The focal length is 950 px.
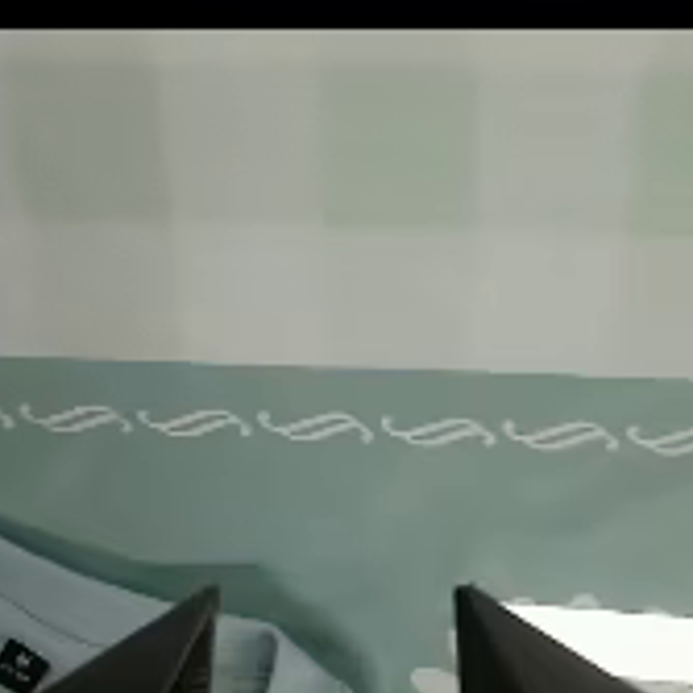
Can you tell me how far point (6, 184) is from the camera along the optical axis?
0.25 meters

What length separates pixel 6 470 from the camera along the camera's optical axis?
28.2cm

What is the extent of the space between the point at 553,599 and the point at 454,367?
0.08 m

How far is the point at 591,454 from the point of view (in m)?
0.27

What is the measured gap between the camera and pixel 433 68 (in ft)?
0.79

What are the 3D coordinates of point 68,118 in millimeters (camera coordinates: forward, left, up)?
(247, 71, 58)

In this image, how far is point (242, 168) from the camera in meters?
0.25

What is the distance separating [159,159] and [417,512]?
124 mm

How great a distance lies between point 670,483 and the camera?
0.905 ft

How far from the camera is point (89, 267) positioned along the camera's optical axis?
0.26 meters

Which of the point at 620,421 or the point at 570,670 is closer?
the point at 570,670

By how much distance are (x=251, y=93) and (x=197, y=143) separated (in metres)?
0.02

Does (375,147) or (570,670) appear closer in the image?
(570,670)

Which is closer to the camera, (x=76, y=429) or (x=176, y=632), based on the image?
(x=176, y=632)

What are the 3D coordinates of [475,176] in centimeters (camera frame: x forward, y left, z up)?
(24.9, -3.3, 4.3)

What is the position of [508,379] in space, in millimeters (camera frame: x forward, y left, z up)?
(267, -45, -9)

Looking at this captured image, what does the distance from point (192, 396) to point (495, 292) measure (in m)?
0.09

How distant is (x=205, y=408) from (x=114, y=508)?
1.76 inches

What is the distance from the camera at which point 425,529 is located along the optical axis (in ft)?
0.93

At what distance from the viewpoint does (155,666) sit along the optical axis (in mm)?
147

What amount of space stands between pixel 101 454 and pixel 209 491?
34mm
